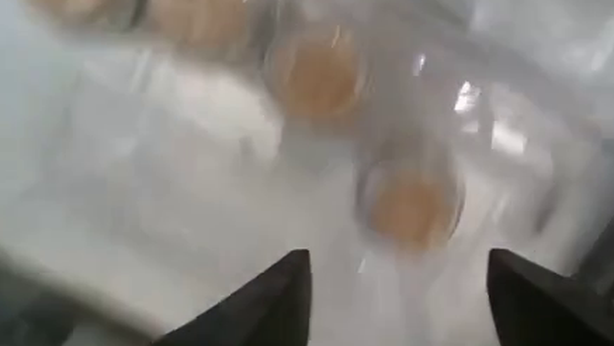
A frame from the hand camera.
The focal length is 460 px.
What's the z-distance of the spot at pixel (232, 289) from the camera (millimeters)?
About 247 millimeters.
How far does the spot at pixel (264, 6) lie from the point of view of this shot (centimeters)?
About 20.7 centimeters.
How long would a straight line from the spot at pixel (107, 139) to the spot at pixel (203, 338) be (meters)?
About 0.191 meters.
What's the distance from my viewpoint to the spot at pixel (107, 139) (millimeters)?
About 234 millimeters.
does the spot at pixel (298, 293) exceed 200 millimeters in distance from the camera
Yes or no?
No.
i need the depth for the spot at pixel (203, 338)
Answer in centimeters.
About 6.6 centimeters.
